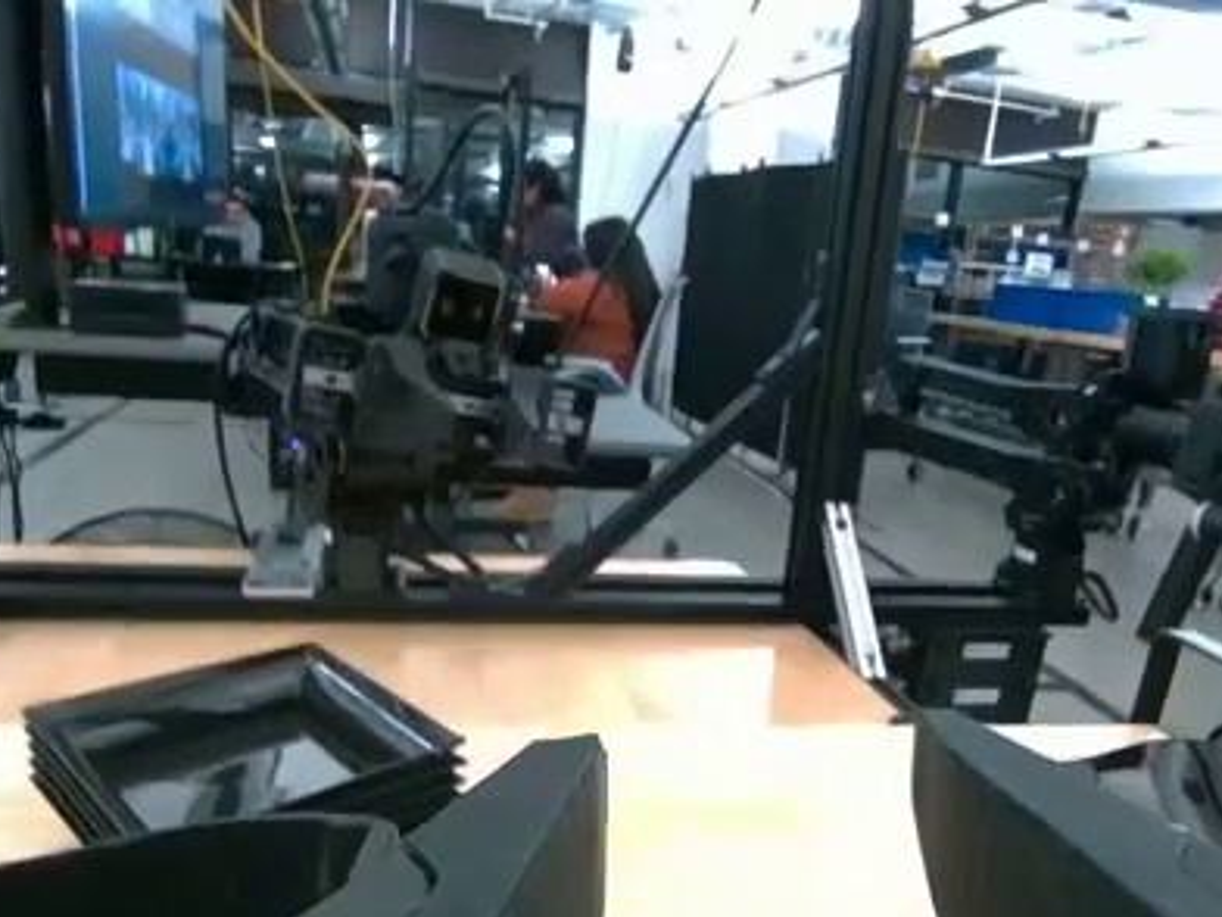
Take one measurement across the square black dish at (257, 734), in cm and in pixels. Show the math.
Physical size ≈ 7.8 cm
Opposite edges: (37, 748), (451, 730)
Size in pixels = √((451 - 37)² + (748 - 730)²) = 414 px
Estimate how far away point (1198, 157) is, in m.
5.12
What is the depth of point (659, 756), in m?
0.28
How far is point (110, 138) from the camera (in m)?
1.05
